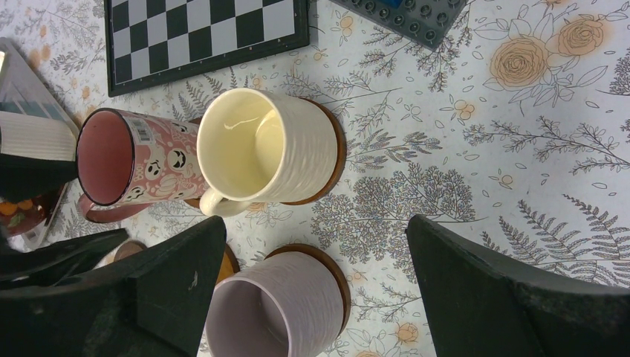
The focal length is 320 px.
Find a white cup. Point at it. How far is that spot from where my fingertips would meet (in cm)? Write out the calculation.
Where the fingertips would meet: at (316, 221), depth ≈ 14.9 cm
White cup: at (265, 139), depth ≈ 32.5 cm
Ahead = object depth - fingertip depth = 32.5 - 14.9 = 17.6 cm
Right of the fingertips ≈ -5.2 cm
Down from the fingertips ≈ -6.1 cm
Total distance = √(ahead² + right² + down²) = √(17.6² + (-5.2)² + (-6.1)²) = 19.3 cm
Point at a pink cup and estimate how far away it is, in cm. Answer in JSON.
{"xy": [138, 170], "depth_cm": 26.6}
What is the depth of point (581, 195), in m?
0.235
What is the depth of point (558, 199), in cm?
24.2
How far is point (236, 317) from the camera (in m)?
0.303
